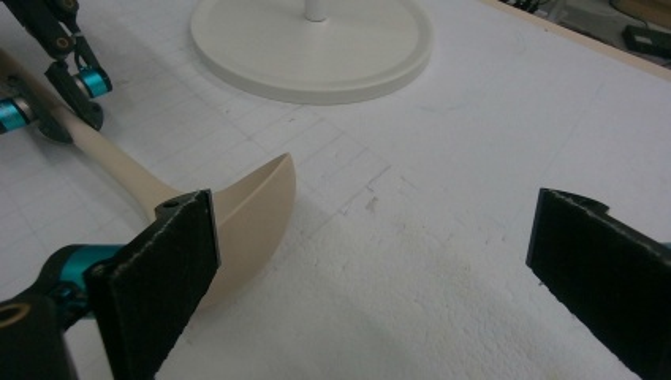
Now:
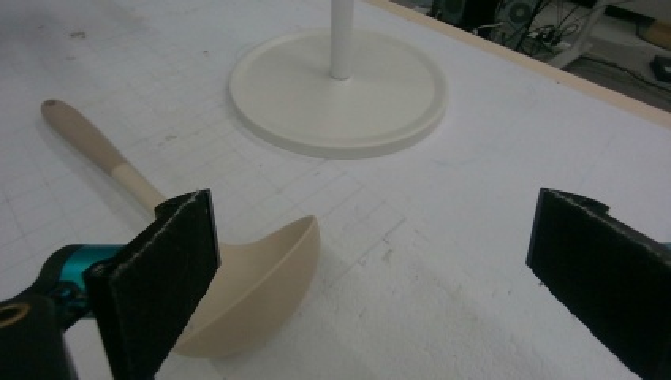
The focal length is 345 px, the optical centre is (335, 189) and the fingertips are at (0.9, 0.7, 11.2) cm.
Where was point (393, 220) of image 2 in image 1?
[377, 168]
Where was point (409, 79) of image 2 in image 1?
[391, 23]
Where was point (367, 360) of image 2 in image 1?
[352, 314]
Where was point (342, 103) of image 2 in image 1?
[318, 46]
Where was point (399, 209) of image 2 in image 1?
[383, 156]
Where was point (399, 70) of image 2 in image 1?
[380, 13]
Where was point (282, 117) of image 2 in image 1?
[251, 60]
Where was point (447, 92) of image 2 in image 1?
[432, 36]
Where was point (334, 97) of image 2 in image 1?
[310, 40]
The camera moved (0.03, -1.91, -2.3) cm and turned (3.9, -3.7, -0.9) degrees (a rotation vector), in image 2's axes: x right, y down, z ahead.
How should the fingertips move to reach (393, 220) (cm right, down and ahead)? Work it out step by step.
Match in image 1: (377, 168)
Lens distortion: small
With the camera's turn undone = (377, 168) rotated by (-3.9, 3.7, 0.9) degrees = (400, 192)
Shift in y = 192 − 220 = -28 px
Pixels from centre = 192 − 189 = 3 px
Depth = (focal length × move down − pixels from centre × move ahead) ÷ shift = (345 × (-1.91) − 3 × (-2.3)) ÷ (-28) = (-658.95 − (-6.9)) ÷ (-28) = -652.05 ÷ (-28) = 23.3 cm
Right of the camera = (x − centre x) × depth ÷ focal length = (393 − 335) × 23.3 ÷ 345 = 3.9 cm
Down from the camera = (y − centre y) × depth ÷ focal length = (220 − 189) × 23.3 ÷ 345 = 2.1 cm
Offset = (right, down, depth) − fingertips = (3.9, 2.1, 23.3) − (0.9, 0.7, 11.2) = (3.0, 1.4, 12.1) cm
Would the fingertips close on that exact spot? no
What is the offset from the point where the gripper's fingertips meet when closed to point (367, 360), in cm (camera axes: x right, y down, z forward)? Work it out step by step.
Match in image 1: (352, 314)
Lens distortion: small
With the camera's turn undone = (352, 314) rotated by (-3.9, 3.7, 0.9) degrees = (373, 342)
Shift in y = 342 − 360 = -18 px
Pixels from centre = 342 − 189 = 153 px
Depth = (focal length × move down − pixels from centre × move ahead) ÷ shift = (345 × (-1.91) − 153 × (-2.3)) ÷ (-18) = (-658.95 − (-351.9)) ÷ (-18) = -307.05 ÷ (-18) = 17.1 cm
Right of the camera = (x − centre x) × depth ÷ focal length = (367 − 335) × 17.1 ÷ 345 = 1.6 cm
Down from the camera = (y − centre y) × depth ÷ focal length = (360 − 189) × 17.1 ÷ 345 = 8.5 cm
Offset = (right, down, depth) − fingertips = (1.6, 8.5, 17.1) − (0.9, 0.7, 11.2) = (0.7, 7.8, 5.9) cm
Would the fingertips close on that exact spot? no
